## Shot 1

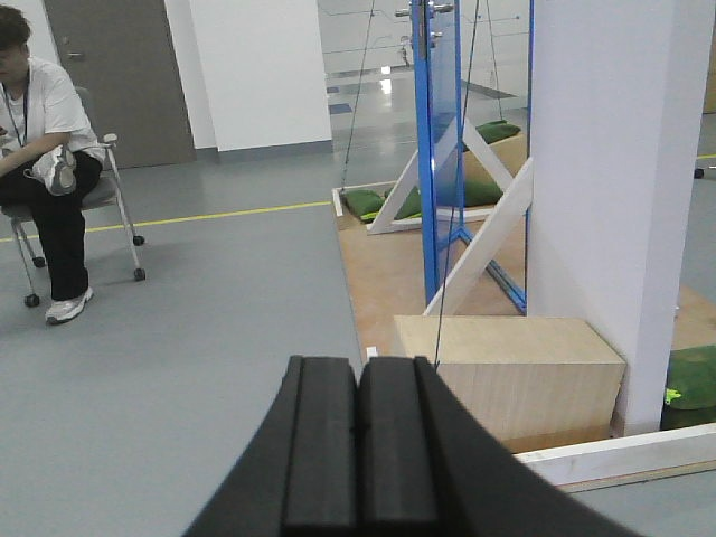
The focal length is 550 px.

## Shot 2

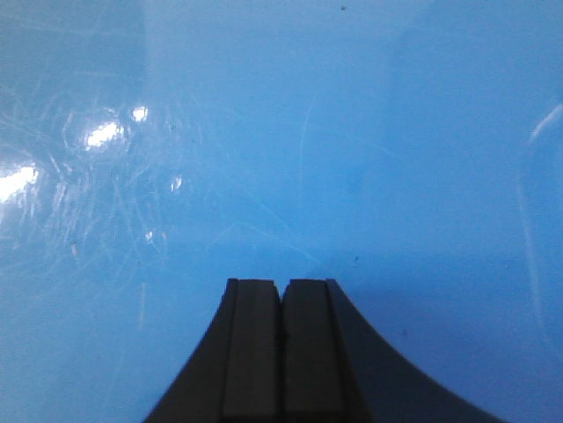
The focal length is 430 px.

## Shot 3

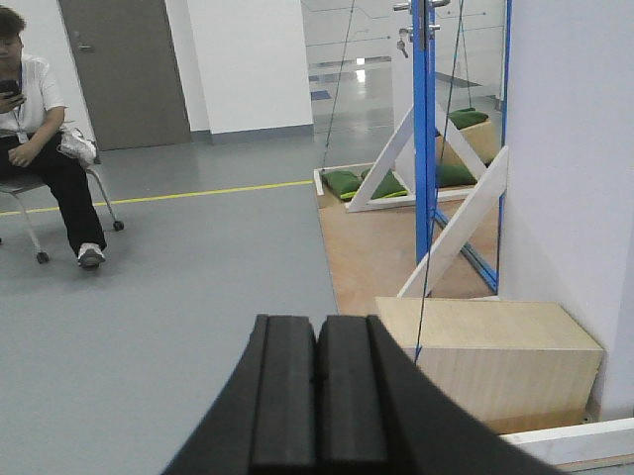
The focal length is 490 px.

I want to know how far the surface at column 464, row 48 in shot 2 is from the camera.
Maybe 0.18 m.
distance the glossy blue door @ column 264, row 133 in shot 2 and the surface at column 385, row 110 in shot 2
0.05 m
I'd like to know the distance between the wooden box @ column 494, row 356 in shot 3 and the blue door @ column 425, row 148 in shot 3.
Estimated: 0.84 m.
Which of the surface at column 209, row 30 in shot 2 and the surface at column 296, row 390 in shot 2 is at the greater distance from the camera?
Probably the surface at column 209, row 30 in shot 2.
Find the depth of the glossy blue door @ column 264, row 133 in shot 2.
Roughly 0.17 m.
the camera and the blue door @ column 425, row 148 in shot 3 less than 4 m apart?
yes
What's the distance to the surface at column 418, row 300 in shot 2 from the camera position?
The camera is 0.16 m from the surface at column 418, row 300 in shot 2.
